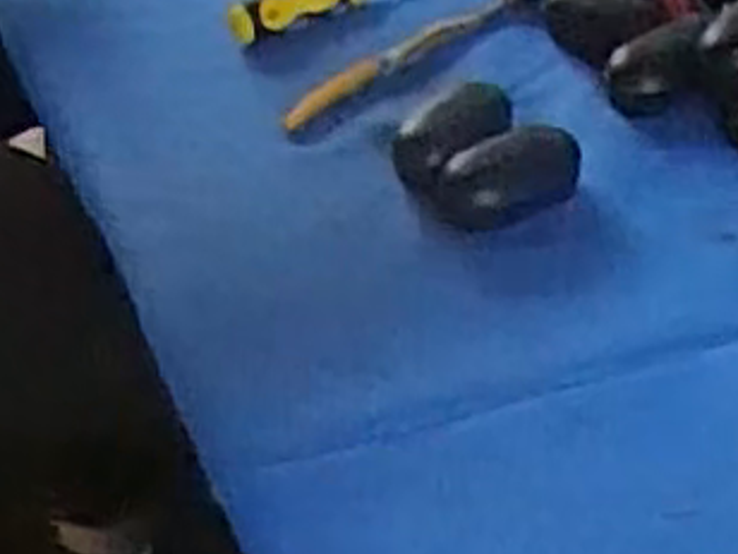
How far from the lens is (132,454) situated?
3.607 ft

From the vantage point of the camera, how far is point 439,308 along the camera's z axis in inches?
24.86

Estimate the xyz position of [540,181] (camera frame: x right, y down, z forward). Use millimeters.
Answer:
(74, -42, 670)

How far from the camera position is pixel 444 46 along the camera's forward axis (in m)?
0.792

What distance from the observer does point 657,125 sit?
73.2 centimetres

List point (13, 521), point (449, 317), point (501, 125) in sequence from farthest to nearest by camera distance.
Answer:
point (13, 521) → point (501, 125) → point (449, 317)

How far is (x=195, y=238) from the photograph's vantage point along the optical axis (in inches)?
26.87

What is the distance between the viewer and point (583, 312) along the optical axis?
0.624m

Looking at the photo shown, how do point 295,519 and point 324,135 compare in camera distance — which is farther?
point 324,135

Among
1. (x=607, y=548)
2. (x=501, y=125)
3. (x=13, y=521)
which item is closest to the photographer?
(x=607, y=548)

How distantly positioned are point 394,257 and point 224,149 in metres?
0.119

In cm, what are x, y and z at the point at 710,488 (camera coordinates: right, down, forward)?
(12.1, 7.5, 54.4)

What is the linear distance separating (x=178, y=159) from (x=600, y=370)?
24.3cm

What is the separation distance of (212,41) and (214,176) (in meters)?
0.108

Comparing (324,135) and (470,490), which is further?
(324,135)

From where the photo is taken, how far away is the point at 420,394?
0.590 meters

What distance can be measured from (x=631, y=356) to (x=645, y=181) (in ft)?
0.397

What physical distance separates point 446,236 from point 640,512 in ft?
0.570

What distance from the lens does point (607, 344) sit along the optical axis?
23.89 inches

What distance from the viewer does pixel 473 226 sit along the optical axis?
2.197ft

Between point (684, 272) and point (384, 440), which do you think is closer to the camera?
point (384, 440)

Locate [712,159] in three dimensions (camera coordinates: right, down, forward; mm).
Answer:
(157, -54, 698)

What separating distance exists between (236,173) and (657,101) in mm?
202
